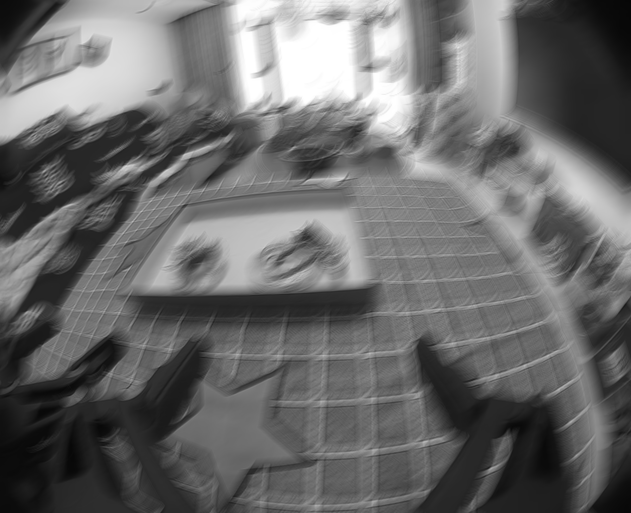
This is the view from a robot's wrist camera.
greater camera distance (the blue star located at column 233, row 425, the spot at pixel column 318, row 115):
spot at pixel column 318, row 115
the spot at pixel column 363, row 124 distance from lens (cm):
111.0
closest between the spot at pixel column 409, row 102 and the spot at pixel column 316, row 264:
spot at pixel column 316, row 264
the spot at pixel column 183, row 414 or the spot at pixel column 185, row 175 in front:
spot at pixel column 183, row 414
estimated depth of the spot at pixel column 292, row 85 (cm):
356.3
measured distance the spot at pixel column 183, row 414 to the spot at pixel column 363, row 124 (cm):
137.1
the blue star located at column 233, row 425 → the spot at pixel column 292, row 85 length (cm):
493.8
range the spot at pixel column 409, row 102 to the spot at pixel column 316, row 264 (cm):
332.4
